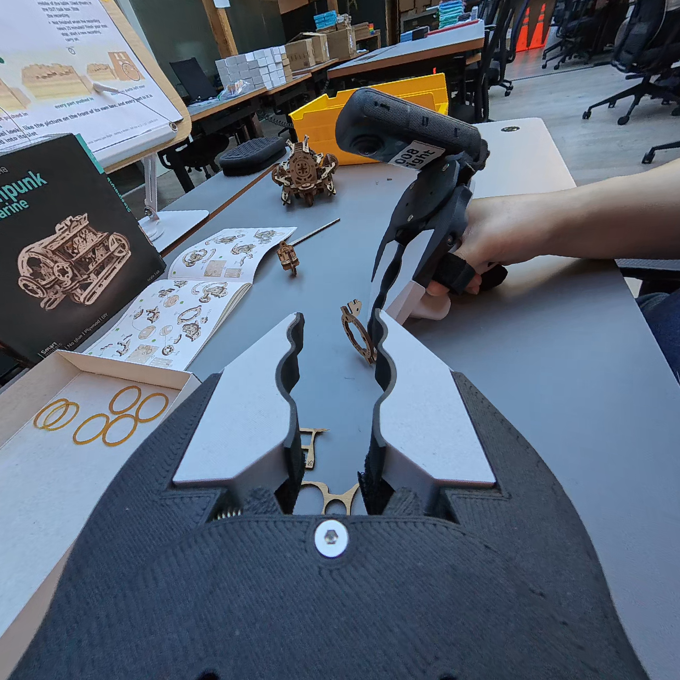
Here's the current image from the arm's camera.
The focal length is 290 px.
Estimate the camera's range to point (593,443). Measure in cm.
17 cm
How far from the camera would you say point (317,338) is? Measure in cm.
27 cm
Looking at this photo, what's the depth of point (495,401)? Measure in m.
0.20 m
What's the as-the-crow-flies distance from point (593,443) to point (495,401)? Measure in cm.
6 cm
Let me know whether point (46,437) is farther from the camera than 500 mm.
no
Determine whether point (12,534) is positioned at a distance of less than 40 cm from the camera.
yes
